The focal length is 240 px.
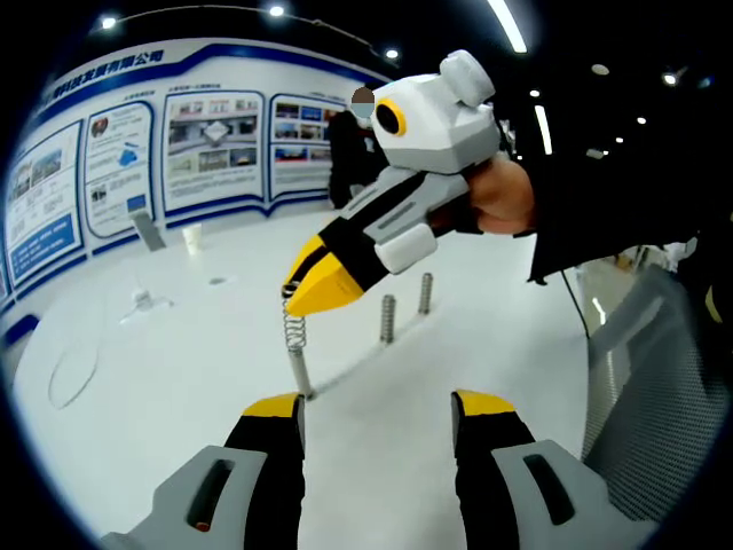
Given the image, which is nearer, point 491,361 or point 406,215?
point 406,215

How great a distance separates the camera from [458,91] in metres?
0.10

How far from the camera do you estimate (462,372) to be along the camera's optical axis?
0.754ft

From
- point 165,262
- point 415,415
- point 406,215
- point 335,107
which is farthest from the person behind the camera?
point 335,107

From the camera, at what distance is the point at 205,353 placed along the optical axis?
0.769ft

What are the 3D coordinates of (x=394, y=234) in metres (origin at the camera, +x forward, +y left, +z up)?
(0.125, -0.011, 0.025)

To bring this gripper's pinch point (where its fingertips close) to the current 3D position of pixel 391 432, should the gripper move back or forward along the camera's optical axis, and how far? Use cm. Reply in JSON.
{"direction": "forward", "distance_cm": 5.3}

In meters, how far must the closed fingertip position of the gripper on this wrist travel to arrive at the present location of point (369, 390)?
0.11

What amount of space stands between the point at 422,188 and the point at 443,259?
44.7 cm

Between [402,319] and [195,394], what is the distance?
0.27 meters

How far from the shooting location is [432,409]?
18.9cm

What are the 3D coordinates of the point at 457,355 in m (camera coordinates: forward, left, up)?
(0.255, -0.096, -0.084)

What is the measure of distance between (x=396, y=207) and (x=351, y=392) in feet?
0.54

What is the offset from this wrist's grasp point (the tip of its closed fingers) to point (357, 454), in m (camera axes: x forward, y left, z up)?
(0.034, 0.015, -0.072)

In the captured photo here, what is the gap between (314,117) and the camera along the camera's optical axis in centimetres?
208.3

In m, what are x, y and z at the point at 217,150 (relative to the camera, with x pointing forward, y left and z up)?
(1.535, 1.326, 1.115)

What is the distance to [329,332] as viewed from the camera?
29.4 cm

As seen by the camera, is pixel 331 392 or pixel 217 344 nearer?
pixel 331 392

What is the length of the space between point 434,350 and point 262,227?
86.6cm

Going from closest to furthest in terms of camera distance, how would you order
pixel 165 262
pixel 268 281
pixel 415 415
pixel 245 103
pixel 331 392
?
pixel 415 415
pixel 331 392
pixel 268 281
pixel 165 262
pixel 245 103

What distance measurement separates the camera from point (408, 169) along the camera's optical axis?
167mm

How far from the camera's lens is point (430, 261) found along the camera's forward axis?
1.776 feet

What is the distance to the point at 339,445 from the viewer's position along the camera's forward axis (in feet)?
0.51

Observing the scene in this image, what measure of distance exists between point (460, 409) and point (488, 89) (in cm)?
16.7

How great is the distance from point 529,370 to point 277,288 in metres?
0.40

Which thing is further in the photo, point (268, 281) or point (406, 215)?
point (268, 281)

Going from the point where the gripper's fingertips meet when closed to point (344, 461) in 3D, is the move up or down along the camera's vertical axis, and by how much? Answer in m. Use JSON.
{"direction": "down", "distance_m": 0.074}
